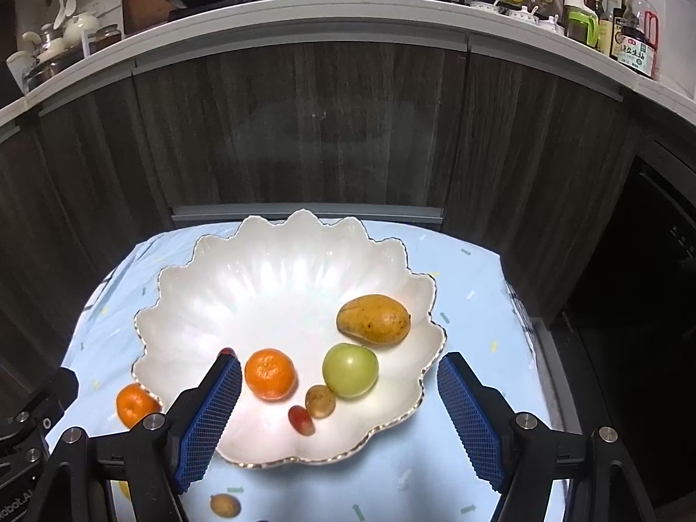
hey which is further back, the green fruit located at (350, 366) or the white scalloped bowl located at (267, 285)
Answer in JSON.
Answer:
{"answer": "white scalloped bowl"}
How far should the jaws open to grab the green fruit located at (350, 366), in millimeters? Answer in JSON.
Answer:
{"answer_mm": 47}
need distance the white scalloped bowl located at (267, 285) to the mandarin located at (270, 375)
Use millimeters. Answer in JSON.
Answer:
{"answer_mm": 137}
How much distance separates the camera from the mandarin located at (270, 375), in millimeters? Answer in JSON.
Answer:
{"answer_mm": 252}
